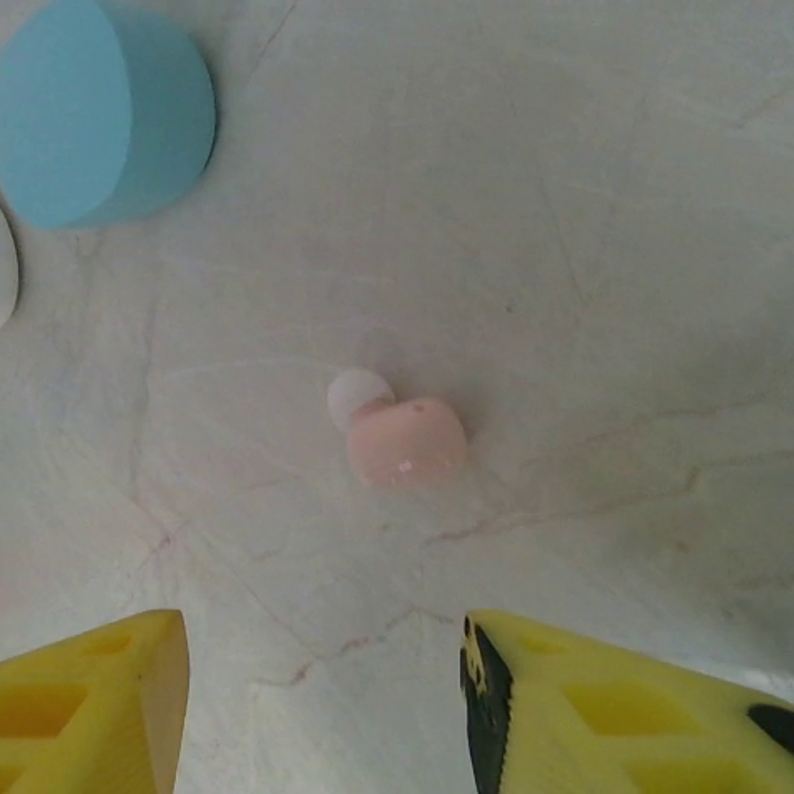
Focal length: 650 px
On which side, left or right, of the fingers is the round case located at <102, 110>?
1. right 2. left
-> 2
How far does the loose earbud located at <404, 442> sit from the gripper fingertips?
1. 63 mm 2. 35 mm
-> 2
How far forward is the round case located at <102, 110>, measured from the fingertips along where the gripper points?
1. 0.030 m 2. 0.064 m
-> 2
